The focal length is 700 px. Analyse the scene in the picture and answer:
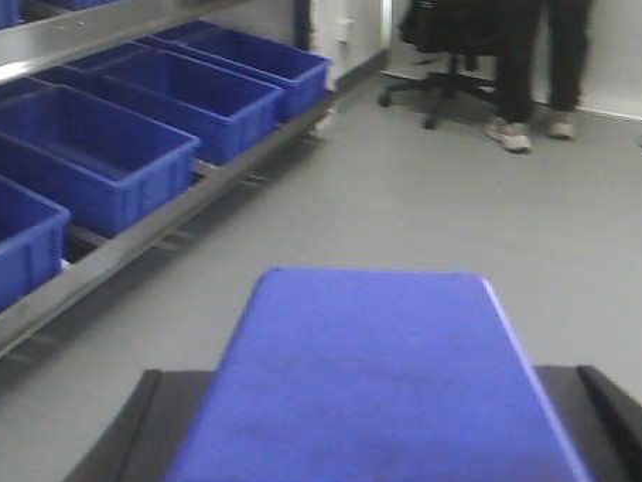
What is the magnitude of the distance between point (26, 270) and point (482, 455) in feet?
4.98

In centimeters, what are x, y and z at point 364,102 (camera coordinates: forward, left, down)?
(325.9, -20.4, -65.6)

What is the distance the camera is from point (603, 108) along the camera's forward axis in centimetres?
313.5

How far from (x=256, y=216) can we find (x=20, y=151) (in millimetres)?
769

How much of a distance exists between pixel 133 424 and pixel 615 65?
10.967ft

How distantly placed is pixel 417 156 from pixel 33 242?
161.3 cm

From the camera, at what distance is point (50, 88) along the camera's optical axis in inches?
76.70

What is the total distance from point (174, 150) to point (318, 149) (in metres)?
1.05

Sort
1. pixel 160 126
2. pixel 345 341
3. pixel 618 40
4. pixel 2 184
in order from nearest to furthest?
pixel 345 341, pixel 2 184, pixel 160 126, pixel 618 40

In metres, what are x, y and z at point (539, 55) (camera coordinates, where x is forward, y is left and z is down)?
(2.927, -0.938, -0.798)

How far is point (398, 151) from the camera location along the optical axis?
2740 mm

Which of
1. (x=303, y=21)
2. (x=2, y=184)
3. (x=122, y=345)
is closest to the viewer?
(x=2, y=184)

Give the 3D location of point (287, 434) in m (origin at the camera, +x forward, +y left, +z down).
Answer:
(0.079, 0.004, 0.022)

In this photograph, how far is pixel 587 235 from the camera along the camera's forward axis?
2.16m

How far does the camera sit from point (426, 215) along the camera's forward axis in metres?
2.27

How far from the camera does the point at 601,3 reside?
2972 millimetres

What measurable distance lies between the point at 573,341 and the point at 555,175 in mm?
1008

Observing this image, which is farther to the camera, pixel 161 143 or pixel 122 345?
pixel 161 143

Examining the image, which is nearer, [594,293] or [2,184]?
[2,184]

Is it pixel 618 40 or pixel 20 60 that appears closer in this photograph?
pixel 20 60

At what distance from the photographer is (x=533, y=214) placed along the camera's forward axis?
2.29 meters

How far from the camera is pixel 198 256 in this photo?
2.04 m

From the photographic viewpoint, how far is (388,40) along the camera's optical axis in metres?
3.56
